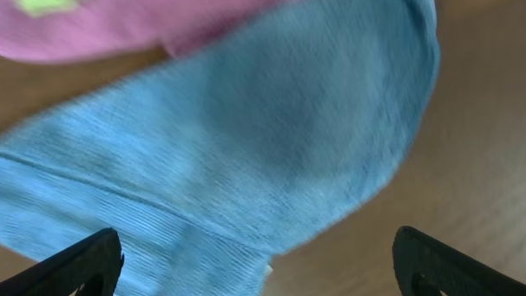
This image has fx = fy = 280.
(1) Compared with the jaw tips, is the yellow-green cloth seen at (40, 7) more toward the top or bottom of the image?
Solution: Top.
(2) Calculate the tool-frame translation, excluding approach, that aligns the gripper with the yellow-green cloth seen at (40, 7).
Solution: Left: 10.8 cm and up: 7.6 cm.
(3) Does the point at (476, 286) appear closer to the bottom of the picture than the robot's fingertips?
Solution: Yes.
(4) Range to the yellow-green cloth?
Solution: 14.1 cm.
